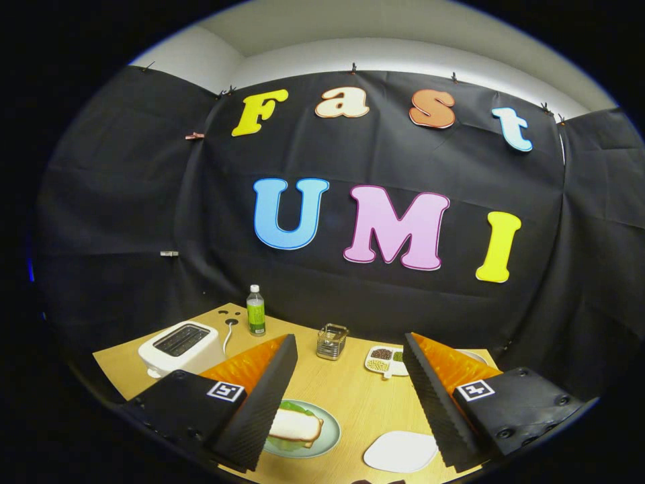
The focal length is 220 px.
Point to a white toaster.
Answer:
[179,345]

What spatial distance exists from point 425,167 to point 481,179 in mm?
224

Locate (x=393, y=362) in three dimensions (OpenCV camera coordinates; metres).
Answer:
(0.203, 0.424, 0.553)

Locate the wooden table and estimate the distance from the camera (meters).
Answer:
[349, 397], 0.419 meters

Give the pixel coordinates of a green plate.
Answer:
(328, 440)

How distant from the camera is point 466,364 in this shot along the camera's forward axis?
7.7cm

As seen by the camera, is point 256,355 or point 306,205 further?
point 306,205

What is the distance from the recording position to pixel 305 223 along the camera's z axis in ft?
2.75

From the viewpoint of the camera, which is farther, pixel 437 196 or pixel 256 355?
pixel 437 196

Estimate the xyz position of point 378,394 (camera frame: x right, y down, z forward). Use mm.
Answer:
(127, 454, 425)

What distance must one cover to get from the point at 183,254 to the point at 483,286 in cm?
138.5

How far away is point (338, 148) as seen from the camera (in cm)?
79.1

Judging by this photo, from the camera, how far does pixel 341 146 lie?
787mm

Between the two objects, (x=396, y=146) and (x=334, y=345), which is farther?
(x=396, y=146)

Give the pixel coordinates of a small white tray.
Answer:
(400, 452)

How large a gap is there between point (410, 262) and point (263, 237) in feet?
1.94

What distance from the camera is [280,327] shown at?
0.79m

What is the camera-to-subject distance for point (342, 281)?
2.645 ft

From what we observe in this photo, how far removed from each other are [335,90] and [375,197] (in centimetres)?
64.0

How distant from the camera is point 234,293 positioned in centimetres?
97.6

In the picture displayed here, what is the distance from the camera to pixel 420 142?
2.283ft
